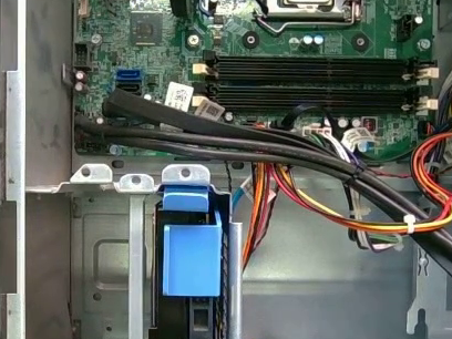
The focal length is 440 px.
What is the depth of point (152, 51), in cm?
29.8
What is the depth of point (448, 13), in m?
0.296
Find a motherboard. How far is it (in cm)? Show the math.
Pixel: (227, 21)
Endpoints: (75, 40), (432, 40)
Apparent span = 432 - 75 = 357 px
Physical span: about 24.4 cm
Distance = focal length * physical span / apparent span = 440 * 24.4 / 357 = 30.1 cm
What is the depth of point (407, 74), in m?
0.290
